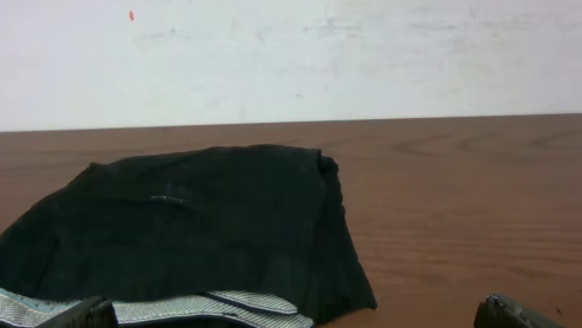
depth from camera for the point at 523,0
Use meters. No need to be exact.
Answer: 0.53 meters
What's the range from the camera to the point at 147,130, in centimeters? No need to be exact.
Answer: 60 centimeters
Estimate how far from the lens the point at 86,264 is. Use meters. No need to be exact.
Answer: 0.26 meters
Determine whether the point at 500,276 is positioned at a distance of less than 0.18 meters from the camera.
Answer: no
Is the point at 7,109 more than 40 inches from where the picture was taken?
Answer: no
